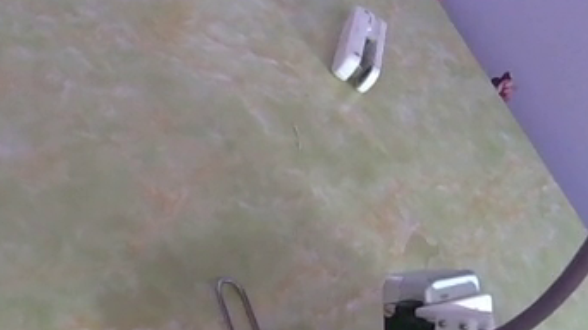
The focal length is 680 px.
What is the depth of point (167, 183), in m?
0.48
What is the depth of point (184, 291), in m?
0.44
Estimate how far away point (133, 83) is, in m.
0.52
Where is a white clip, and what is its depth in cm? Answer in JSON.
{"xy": [360, 47], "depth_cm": 64.8}
